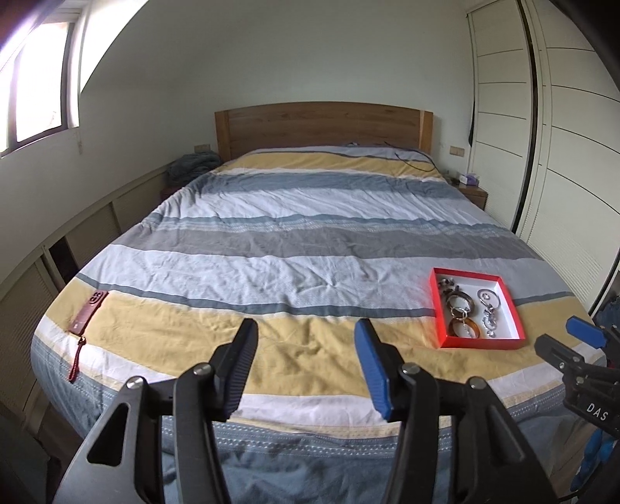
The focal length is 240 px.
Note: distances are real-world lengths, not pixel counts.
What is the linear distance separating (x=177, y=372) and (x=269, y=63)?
2.160 metres

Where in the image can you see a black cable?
[422, 170]

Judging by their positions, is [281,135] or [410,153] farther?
[281,135]

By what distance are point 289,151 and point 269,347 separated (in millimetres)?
1504

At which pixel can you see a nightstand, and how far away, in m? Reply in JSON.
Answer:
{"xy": [472, 192], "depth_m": 1.590}

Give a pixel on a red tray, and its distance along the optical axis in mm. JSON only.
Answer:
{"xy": [480, 343], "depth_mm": 339}

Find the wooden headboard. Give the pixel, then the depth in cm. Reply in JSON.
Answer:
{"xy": [321, 124], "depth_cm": 171.2}

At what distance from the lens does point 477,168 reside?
167.0 cm

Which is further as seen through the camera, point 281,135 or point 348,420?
point 281,135

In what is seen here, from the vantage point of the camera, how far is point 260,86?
1.581 m

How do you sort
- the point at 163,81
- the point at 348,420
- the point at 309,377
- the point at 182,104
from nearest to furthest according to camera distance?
1. the point at 348,420
2. the point at 309,377
3. the point at 163,81
4. the point at 182,104

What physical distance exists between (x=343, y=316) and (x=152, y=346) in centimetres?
38.6

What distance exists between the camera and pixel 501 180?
1.366m

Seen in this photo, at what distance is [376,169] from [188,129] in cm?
171.1

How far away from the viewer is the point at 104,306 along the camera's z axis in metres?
0.437

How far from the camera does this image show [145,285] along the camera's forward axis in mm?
512

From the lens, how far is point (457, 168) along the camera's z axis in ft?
6.063

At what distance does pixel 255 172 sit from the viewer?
1440mm

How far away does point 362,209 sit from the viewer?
2.914 ft

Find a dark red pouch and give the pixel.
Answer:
[87, 311]

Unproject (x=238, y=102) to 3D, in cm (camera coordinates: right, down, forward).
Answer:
(-59.1, -136.5, 165.3)

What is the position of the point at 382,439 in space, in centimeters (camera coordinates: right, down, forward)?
(10.2, 24.3, 24.4)
